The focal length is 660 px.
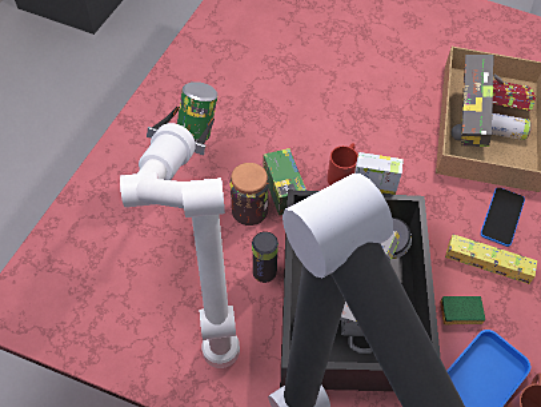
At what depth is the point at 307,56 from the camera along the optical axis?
1839 millimetres

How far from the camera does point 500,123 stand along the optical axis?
1652 mm

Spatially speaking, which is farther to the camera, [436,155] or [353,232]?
[436,155]

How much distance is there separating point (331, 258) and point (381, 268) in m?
0.06

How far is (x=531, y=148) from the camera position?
1671mm

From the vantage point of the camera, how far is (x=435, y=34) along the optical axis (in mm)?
1904

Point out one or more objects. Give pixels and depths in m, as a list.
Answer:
- box (281,176): 1.516 m
- tray (488,375): 1.333 m
- can (197,108): 1.385 m
- phone (503,216): 1.546 m

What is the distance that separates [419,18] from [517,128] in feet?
1.63

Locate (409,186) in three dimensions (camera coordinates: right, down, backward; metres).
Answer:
(0.339, -0.042, -1.601)

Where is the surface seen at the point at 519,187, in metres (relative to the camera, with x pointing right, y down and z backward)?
(0.612, -0.040, -1.599)

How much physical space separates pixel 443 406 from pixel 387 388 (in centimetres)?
67.8

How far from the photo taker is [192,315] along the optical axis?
1405 mm

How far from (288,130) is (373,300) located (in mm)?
1092

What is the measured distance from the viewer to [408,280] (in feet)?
4.77

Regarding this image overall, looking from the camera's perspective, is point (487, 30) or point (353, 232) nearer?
point (353, 232)

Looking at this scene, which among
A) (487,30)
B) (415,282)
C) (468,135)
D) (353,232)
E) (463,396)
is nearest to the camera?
(353,232)

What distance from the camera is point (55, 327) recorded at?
1388mm

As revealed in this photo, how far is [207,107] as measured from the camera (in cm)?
138.9
